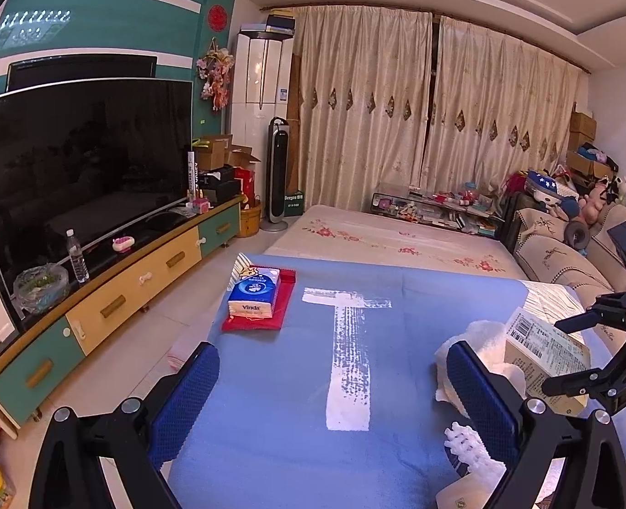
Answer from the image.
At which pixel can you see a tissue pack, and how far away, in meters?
(254, 295), 0.320 m

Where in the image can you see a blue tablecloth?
(286, 425)

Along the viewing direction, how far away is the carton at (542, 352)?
0.175 m.

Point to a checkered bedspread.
Not in the image.

